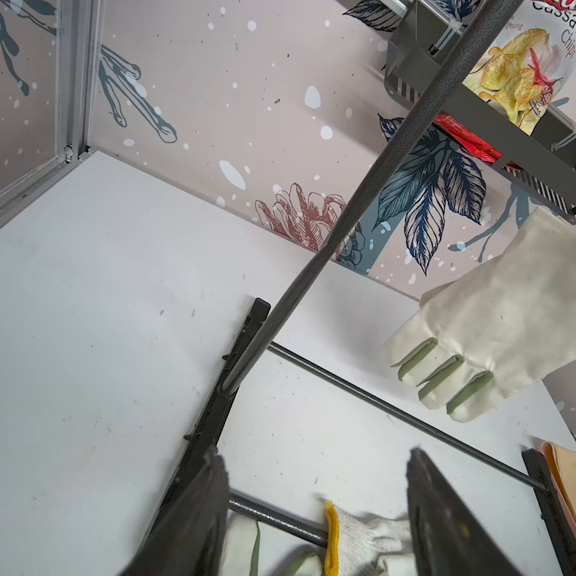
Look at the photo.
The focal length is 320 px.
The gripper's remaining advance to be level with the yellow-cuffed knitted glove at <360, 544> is 5 inches.
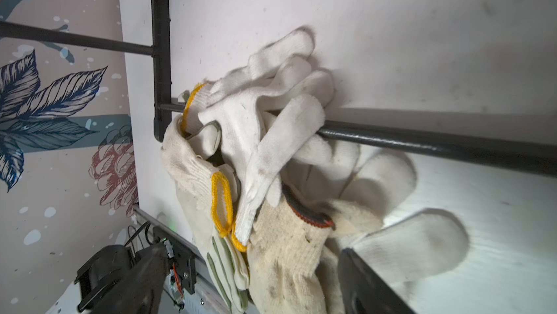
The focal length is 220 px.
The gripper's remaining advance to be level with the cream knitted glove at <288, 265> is 2 inches.
